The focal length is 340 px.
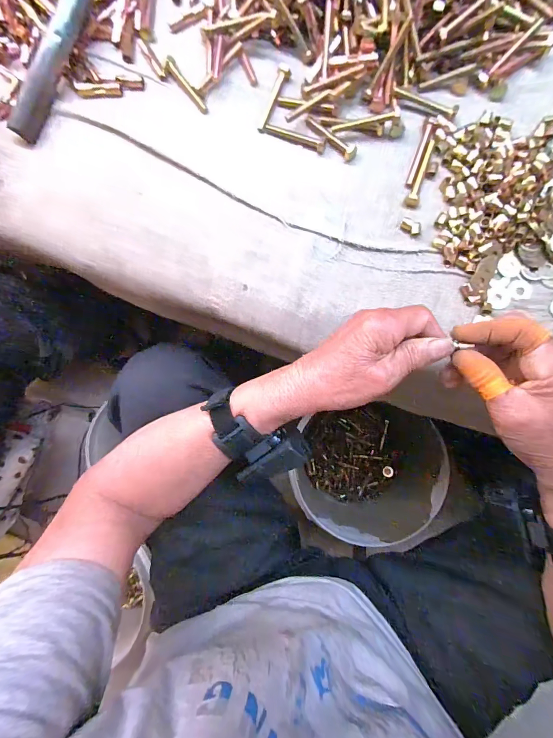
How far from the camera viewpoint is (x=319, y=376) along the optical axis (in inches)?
10.16

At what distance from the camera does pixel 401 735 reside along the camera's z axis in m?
0.263

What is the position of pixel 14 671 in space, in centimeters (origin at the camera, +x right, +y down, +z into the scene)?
(-13.9, 16.1, 18.7)

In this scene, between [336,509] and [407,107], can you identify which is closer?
[407,107]

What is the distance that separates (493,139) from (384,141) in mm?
100

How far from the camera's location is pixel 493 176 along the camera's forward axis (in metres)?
0.303

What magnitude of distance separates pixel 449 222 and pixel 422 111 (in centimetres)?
11.4

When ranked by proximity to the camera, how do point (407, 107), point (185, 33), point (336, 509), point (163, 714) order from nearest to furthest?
point (163, 714), point (407, 107), point (185, 33), point (336, 509)

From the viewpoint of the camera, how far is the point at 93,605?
229mm

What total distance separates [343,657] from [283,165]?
46.9 cm

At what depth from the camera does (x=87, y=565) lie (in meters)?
0.244

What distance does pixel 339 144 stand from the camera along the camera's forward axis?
33.2cm

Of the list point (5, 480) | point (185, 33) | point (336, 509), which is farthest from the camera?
point (336, 509)

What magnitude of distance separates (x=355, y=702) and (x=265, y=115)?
1.804ft

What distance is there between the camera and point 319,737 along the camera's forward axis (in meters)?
0.239

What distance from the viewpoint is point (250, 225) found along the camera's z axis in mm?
338

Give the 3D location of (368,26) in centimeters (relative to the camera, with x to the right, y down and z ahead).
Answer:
(8.6, -31.8, 30.7)

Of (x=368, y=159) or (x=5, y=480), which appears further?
(x=5, y=480)

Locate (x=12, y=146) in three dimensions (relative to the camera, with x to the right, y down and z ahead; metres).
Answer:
(-0.284, -0.241, 0.371)

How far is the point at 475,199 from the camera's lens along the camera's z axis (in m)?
0.309

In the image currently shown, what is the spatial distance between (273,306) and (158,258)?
0.416 feet

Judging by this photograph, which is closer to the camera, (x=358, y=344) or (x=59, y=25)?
(x=358, y=344)

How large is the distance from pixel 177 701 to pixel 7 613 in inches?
4.72
